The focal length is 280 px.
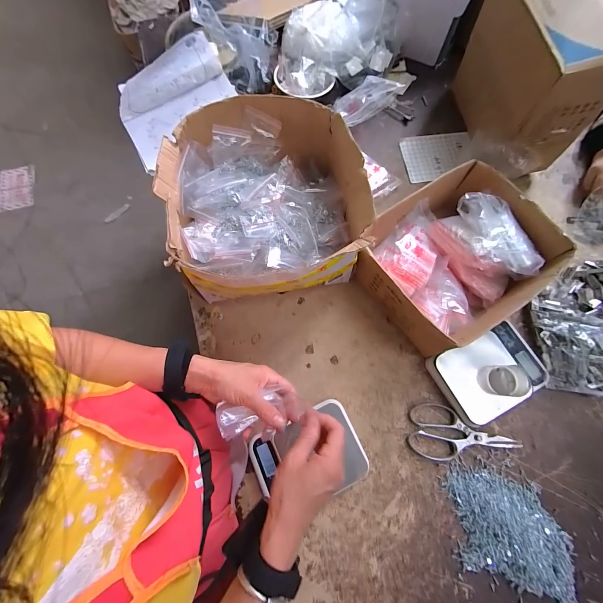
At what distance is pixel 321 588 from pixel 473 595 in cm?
25.4

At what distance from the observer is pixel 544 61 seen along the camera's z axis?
58.0cm

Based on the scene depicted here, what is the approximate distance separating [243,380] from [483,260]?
1.644ft

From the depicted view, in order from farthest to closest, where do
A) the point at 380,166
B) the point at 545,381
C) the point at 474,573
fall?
the point at 380,166
the point at 545,381
the point at 474,573

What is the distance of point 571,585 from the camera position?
46.7 cm

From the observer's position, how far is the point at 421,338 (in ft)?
1.70

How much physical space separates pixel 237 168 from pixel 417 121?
1.763 feet

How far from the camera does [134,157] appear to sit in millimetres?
1972

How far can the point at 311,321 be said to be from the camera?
60.4 cm

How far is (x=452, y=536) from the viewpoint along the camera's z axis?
19.20 inches

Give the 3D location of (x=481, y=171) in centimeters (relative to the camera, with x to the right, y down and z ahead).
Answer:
(36.6, -26.5, 56.9)

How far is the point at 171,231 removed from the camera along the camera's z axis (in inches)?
16.10

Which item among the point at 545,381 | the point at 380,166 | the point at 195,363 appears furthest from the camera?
the point at 380,166

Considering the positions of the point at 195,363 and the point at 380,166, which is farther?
the point at 380,166

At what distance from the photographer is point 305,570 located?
0.48m

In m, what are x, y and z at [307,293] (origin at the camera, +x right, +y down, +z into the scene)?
(0.014, -0.017, 0.622)

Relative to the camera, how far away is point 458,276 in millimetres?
581

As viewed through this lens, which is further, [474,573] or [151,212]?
[151,212]

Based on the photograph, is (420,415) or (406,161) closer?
(420,415)

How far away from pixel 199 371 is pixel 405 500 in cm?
43.8

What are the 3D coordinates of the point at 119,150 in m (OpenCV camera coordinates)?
(-1.295, -1.073, 1.991)

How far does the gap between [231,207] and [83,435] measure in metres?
0.41

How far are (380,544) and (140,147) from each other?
3.449ft
